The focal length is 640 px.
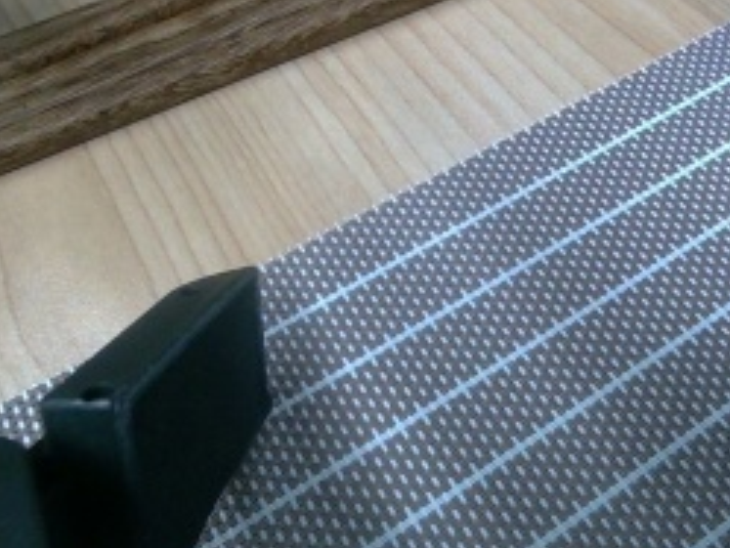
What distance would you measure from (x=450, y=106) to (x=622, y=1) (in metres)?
0.050

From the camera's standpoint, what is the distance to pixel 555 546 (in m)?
0.087

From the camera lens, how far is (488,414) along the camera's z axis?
0.097 metres

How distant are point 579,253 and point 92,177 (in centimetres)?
9.3

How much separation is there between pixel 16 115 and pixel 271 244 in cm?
6.0

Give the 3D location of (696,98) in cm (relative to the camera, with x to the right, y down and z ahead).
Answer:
(6.7, -3.6, 12.1)

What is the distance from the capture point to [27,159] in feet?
0.437

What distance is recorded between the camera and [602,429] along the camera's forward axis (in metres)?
0.094

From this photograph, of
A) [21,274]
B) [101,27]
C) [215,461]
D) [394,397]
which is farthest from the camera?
[101,27]

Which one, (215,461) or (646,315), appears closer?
(215,461)

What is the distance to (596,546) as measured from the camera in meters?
0.086

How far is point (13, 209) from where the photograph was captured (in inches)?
5.08

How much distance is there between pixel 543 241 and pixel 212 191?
63mm

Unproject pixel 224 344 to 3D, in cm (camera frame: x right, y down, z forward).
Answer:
(-1.6, 0.8, 7.9)

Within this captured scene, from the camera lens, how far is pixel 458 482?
0.305 feet

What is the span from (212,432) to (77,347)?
1.84 inches

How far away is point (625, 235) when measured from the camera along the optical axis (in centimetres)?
10.9

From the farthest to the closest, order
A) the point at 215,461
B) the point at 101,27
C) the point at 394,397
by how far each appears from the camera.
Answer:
1. the point at 101,27
2. the point at 394,397
3. the point at 215,461

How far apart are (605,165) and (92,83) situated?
0.103 m

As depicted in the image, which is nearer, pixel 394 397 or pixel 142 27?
pixel 394 397

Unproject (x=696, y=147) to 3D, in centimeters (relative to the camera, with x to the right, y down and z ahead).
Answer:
(6.4, -2.4, 11.6)

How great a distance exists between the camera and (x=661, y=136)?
0.118m

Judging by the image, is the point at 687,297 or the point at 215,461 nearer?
the point at 215,461
